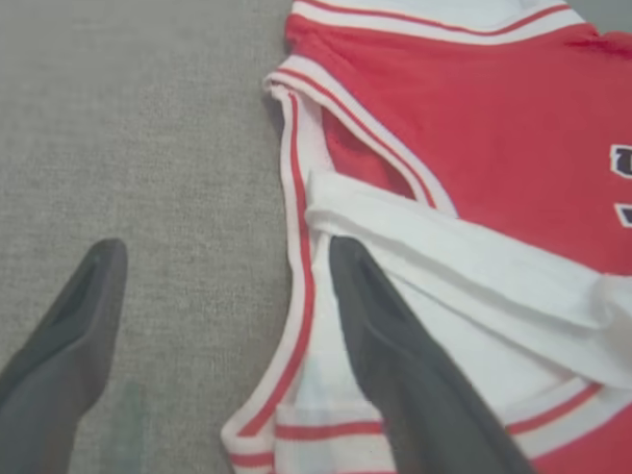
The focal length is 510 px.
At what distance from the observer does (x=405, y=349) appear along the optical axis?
8.0 cm

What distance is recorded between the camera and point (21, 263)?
156 millimetres

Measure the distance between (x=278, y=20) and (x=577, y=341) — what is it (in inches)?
7.53

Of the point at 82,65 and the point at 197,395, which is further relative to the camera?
the point at 82,65

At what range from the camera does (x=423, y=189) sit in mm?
196

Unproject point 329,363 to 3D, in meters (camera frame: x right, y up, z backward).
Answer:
(0.004, -0.036, -0.149)

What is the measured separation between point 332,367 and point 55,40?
188 millimetres

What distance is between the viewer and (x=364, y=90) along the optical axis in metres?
0.221

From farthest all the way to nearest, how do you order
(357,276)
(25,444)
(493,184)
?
(493,184) > (357,276) > (25,444)

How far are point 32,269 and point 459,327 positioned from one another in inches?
5.42

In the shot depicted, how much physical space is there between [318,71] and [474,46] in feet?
0.294

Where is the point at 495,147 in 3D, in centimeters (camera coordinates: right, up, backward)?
(7.4, 3.7, -22.3)

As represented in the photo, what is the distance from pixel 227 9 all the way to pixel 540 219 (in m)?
0.174

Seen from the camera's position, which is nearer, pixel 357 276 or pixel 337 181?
pixel 357 276

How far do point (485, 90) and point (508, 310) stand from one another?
4.60 inches

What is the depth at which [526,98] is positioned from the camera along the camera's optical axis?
244 millimetres

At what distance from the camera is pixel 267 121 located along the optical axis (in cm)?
21.0

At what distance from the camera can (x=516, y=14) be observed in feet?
0.923

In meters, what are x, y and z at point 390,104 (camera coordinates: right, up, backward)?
(0.032, 0.056, -0.222)

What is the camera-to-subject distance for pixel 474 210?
0.661 feet

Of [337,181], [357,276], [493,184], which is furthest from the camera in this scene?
[493,184]

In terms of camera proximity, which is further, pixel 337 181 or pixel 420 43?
pixel 420 43

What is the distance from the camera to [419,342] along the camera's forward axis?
8.2 cm
